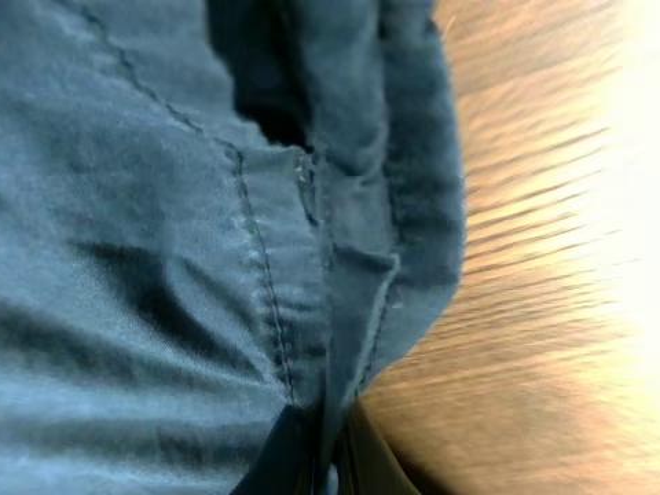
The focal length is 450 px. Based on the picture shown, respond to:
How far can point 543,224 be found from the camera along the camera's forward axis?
0.100 m

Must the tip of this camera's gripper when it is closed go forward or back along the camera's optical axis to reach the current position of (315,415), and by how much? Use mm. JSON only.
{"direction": "back", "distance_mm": 17}

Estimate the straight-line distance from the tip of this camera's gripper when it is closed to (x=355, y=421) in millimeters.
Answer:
21

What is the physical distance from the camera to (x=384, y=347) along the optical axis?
111 millimetres

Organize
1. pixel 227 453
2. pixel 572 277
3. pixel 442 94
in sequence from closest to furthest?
1. pixel 442 94
2. pixel 572 277
3. pixel 227 453

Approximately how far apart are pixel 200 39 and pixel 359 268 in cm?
5.7

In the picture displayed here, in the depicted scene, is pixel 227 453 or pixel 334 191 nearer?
pixel 334 191

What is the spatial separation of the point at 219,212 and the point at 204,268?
1.6cm

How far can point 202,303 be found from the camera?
0.112 m

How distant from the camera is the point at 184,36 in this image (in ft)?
0.276

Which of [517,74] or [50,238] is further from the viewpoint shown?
[50,238]

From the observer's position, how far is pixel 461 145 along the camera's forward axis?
0.305ft

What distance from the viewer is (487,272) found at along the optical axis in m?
0.107

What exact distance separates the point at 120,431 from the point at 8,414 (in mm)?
38

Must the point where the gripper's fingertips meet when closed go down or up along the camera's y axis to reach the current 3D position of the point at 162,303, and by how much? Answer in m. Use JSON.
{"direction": "up", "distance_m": 0.020}

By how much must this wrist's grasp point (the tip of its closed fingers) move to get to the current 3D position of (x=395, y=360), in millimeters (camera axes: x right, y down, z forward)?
(17, -4, 27)

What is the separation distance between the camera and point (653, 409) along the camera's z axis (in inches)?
4.84

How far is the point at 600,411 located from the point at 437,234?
78 mm

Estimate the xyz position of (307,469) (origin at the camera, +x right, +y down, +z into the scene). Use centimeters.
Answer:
(-0.3, 3.1, 6.2)

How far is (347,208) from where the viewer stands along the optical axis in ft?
0.315

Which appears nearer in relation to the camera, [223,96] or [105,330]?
[223,96]

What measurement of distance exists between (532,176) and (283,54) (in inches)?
2.25

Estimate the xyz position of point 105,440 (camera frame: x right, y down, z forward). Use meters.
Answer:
(-0.072, 0.062, 0.143)

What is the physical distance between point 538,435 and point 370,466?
9.5 centimetres

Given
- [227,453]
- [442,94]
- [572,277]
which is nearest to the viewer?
[442,94]

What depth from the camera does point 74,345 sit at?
12.5cm

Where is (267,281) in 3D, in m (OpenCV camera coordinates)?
(-0.015, 0.008, 0.107)
